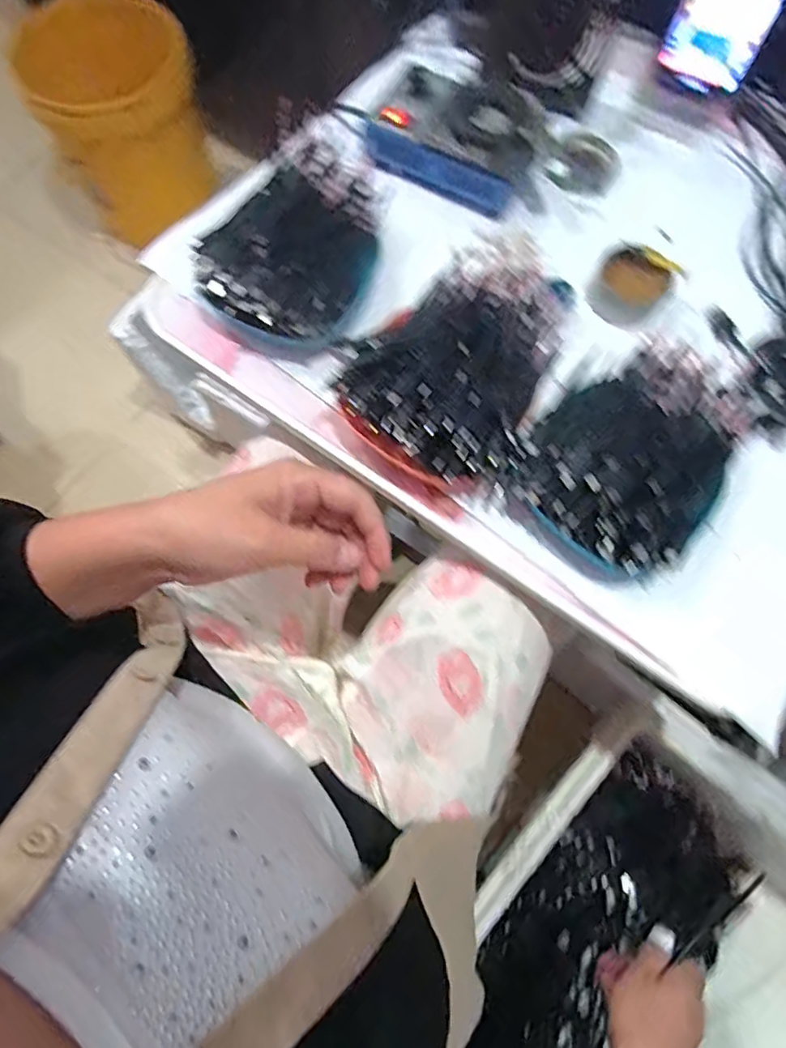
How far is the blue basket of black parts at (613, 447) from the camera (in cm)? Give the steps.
Edge pixels: (702, 358), (559, 551)
True size ≈ 17.9 cm
Size in the image = √((702 - 559)² + (551 - 358)²) = 240 px
Focal length ≈ 580 px
Distance from the camera = focal length · true size / size in the image = 580 · 17.9 / 240 = 43.3 cm
